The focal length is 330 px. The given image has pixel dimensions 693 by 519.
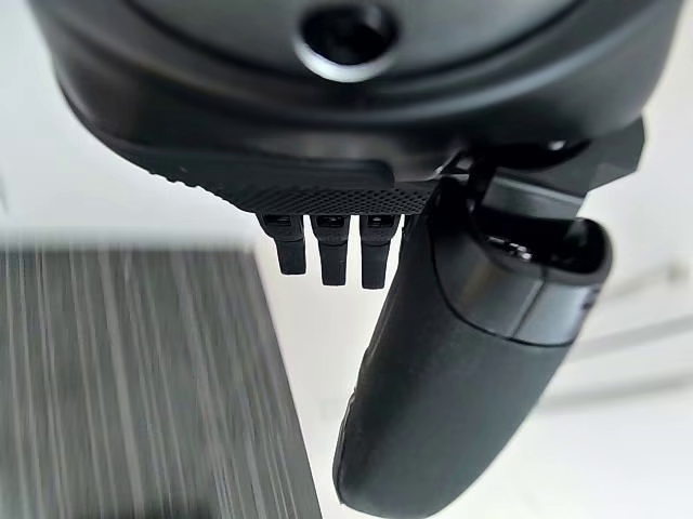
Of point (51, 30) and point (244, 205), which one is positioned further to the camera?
point (244, 205)

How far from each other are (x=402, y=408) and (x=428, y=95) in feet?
0.172

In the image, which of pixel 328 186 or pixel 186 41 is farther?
pixel 328 186

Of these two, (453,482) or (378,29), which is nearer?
(378,29)

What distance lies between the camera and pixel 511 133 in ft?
0.167

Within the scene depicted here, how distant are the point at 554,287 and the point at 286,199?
63mm

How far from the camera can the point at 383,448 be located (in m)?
0.065

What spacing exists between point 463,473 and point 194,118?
0.083m

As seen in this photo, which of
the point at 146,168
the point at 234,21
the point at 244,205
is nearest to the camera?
the point at 234,21

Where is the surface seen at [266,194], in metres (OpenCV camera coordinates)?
(-0.024, -0.020, 0.081)

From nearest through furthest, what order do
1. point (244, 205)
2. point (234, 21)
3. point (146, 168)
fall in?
1. point (234, 21)
2. point (146, 168)
3. point (244, 205)

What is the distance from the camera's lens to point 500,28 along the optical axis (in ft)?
0.135

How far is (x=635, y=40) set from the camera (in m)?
0.044

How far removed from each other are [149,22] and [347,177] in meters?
0.035

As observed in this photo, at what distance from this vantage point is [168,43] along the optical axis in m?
0.042

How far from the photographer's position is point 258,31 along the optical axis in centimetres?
4.2

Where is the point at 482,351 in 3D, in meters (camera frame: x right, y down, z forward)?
(0.020, 0.013, 0.054)

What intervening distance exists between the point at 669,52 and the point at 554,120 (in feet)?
0.139

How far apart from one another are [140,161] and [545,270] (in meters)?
0.073

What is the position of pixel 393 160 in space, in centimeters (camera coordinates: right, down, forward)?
(0.5, -2.0, 5.8)

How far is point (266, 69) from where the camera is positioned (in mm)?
45

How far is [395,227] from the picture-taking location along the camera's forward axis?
0.125 meters

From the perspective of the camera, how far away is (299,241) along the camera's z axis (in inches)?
5.72
